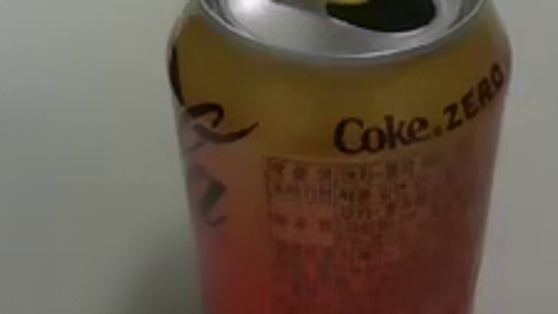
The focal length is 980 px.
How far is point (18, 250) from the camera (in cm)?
29.0
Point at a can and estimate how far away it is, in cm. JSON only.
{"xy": [340, 110], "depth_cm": 16.3}
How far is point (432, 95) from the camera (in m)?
0.17
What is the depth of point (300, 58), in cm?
16.2
